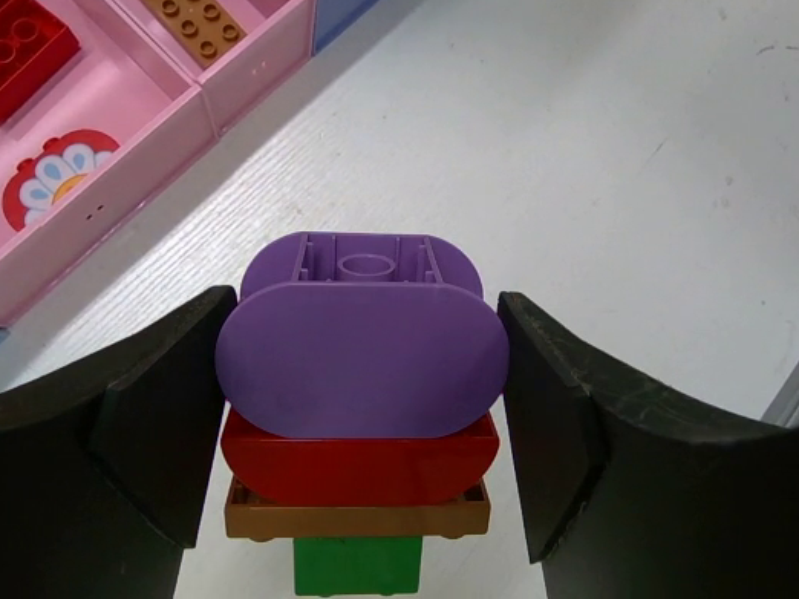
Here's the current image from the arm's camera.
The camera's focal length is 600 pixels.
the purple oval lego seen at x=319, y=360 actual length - 61 millimeters
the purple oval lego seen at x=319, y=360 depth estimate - 126 millimeters
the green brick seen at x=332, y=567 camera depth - 151 millimeters
